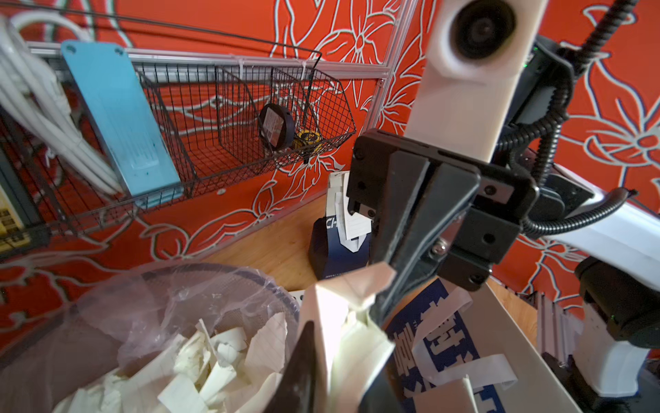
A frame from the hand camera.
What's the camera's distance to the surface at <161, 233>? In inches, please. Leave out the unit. 18.3
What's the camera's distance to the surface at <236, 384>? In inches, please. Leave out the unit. 9.1
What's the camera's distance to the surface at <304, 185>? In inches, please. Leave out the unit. 31.0
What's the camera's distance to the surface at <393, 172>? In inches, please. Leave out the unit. 4.5
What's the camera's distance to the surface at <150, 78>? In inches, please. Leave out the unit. 11.7
